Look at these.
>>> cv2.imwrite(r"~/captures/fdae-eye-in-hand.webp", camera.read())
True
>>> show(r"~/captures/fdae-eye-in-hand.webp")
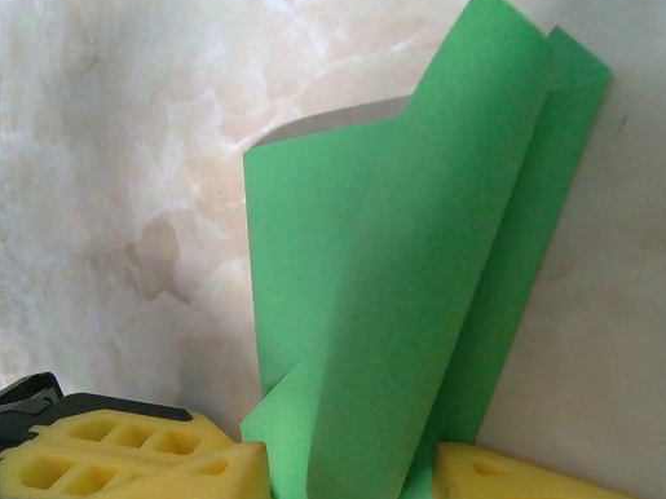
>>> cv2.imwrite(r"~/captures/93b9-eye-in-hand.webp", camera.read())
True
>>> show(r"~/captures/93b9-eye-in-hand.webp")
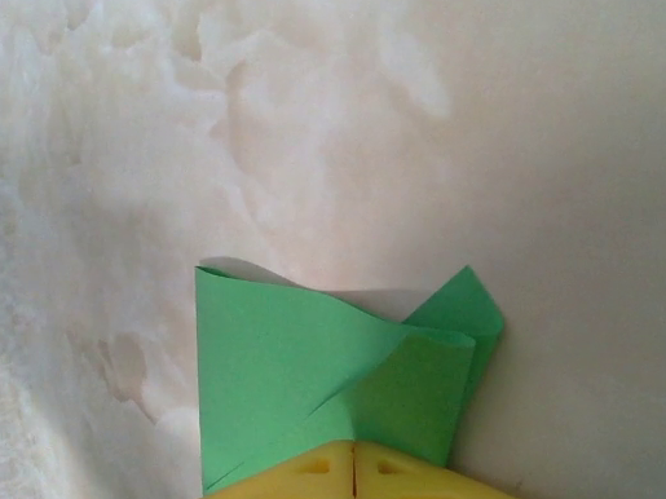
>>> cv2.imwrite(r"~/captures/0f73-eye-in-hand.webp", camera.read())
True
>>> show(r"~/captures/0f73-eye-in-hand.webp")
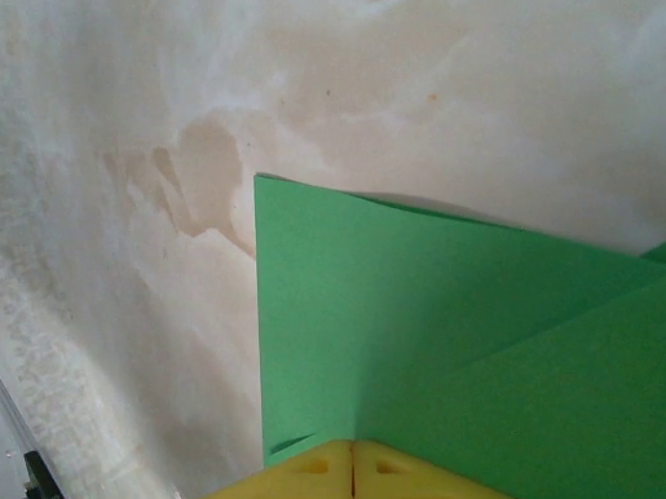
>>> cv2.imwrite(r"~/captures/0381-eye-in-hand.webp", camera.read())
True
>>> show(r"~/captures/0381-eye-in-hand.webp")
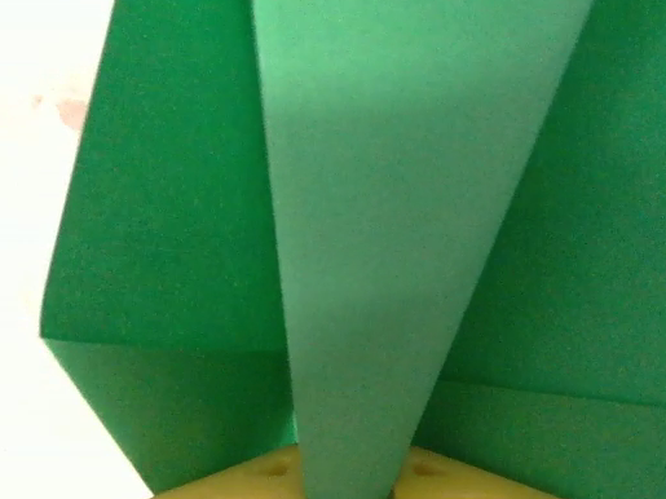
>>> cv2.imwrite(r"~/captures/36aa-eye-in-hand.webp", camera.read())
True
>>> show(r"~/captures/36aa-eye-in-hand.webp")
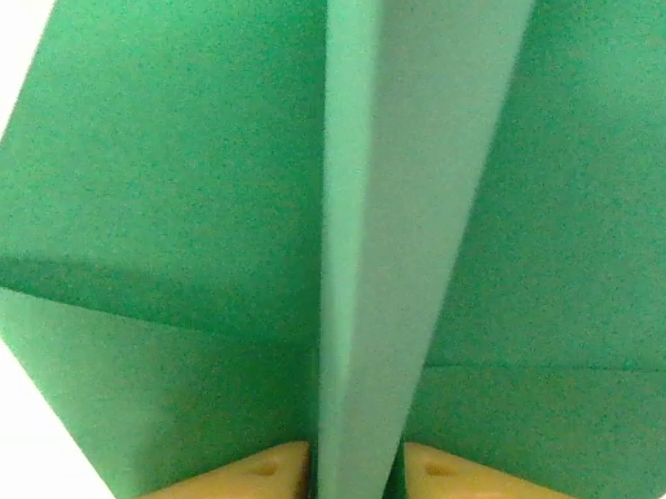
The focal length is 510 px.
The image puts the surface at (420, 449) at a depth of 0.08 metres.
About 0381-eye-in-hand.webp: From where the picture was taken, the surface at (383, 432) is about 0.06 metres away.
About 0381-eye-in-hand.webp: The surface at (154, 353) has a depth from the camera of 0.07 metres.
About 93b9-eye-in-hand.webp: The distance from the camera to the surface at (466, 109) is 0.07 metres.
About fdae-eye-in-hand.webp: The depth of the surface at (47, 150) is 0.23 metres.
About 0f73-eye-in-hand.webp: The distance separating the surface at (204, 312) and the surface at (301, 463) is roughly 0.06 metres.
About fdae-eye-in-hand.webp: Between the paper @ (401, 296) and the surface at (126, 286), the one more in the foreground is the paper @ (401, 296).
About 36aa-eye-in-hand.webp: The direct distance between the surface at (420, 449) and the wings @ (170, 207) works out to 0.06 metres.
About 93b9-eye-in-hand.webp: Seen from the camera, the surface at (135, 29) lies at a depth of 0.14 metres.
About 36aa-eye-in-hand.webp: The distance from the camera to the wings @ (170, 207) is 0.08 metres.
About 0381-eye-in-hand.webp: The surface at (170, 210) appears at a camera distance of 0.07 metres.
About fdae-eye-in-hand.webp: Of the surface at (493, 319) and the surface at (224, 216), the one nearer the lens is the surface at (493, 319).
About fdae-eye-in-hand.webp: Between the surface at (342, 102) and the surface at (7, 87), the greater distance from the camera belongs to the surface at (7, 87).
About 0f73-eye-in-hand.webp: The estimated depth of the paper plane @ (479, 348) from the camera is 0.07 metres.
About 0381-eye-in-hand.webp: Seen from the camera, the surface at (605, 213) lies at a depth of 0.06 metres.
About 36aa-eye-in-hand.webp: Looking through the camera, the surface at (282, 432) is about 0.08 metres away.
